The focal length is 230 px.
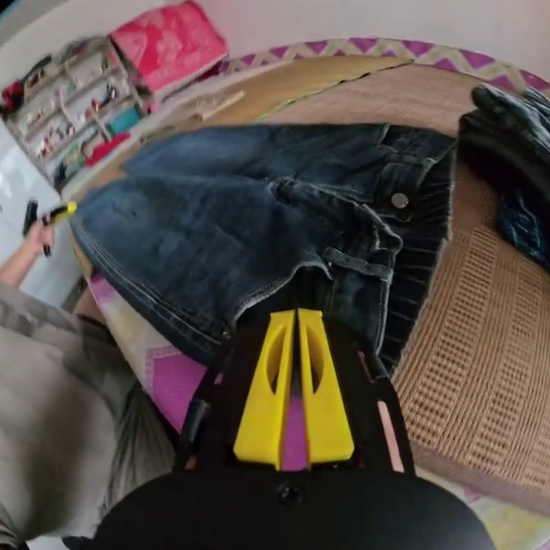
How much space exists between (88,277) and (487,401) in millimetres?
677

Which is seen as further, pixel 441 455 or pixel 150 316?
pixel 150 316

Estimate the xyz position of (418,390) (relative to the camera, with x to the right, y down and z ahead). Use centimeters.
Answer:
(11.5, 8.9, 15.0)

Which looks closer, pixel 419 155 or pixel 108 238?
pixel 419 155

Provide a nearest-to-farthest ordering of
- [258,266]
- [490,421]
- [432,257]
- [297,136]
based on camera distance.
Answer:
[490,421], [432,257], [258,266], [297,136]

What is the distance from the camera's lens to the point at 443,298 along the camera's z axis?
0.186 m

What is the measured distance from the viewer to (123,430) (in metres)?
0.329

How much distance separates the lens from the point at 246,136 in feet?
1.682

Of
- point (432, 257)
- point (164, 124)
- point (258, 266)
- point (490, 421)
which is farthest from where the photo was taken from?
point (164, 124)

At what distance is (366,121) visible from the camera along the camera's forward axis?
1.366 ft

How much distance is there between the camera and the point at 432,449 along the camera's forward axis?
0.118m

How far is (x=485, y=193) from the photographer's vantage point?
0.788 feet

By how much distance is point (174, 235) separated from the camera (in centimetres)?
36.3

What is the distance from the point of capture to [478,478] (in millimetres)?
87

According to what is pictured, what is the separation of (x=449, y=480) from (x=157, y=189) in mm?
645

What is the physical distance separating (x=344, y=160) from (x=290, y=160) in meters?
0.098

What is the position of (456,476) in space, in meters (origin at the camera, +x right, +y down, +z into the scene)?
(0.135, 0.145, 0.097)

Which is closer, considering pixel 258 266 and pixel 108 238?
pixel 258 266

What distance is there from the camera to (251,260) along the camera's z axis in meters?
0.273

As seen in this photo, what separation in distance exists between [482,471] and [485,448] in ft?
0.063

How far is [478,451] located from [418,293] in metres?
0.142

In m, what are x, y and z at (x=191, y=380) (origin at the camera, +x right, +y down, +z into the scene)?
(-0.094, 0.111, 0.232)

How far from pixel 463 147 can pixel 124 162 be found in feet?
3.531
